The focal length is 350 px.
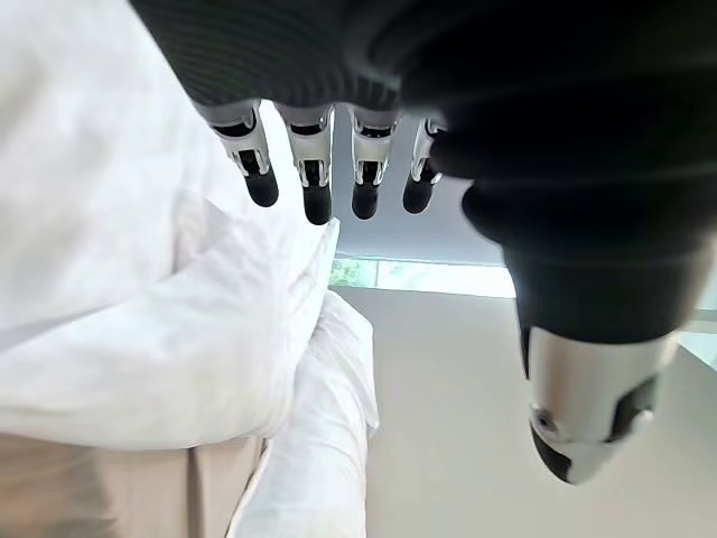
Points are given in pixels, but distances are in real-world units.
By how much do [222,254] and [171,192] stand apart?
3.25 inches

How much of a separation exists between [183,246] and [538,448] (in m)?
0.391

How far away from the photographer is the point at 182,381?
0.333 meters

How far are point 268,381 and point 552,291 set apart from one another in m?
0.460

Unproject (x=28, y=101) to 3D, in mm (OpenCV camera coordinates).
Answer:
(-216, -120, 221)

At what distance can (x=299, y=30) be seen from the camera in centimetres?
6.4

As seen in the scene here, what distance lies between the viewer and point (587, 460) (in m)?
0.088

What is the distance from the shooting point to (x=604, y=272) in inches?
2.41

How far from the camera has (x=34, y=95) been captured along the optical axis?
0.734 feet

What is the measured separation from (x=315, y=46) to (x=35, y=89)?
0.271m

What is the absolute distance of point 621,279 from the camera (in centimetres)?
6.1

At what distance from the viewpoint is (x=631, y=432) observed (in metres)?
0.080

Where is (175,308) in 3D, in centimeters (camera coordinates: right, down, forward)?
(-18.6, 1.9, 34.3)

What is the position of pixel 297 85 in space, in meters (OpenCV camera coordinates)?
(-0.015, -0.044, 0.076)

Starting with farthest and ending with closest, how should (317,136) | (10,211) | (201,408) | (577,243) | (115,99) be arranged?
1. (201,408)
2. (115,99)
3. (10,211)
4. (317,136)
5. (577,243)

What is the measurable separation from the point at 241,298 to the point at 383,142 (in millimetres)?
304

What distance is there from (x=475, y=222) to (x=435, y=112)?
2.3 cm

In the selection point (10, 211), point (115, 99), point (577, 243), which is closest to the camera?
point (577, 243)

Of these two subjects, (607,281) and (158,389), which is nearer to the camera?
(607,281)

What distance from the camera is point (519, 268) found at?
0.234ft

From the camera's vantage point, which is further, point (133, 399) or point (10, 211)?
point (133, 399)

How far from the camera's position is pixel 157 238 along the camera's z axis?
34.6 cm
